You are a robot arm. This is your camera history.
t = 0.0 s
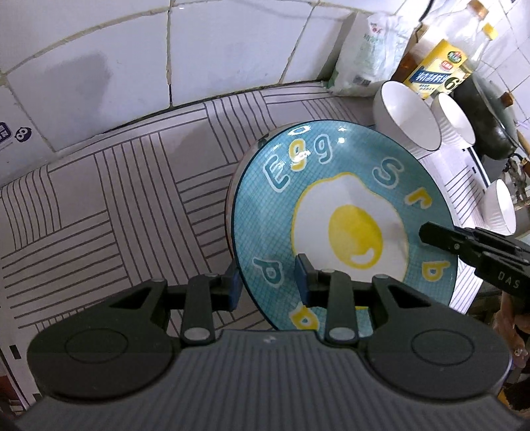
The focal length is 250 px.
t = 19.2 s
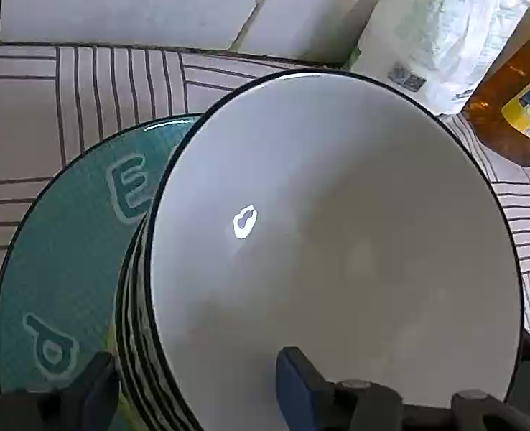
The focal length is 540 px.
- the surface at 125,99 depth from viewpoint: 0.286 metres
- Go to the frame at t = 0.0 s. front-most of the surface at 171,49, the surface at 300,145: the surface at 171,49
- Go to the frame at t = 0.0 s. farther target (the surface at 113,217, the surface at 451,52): the surface at 451,52
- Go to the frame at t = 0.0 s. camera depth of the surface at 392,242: 0.211 metres
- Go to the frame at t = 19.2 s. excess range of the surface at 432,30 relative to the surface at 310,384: 0.186 metres
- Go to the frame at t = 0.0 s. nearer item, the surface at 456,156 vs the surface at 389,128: the surface at 389,128
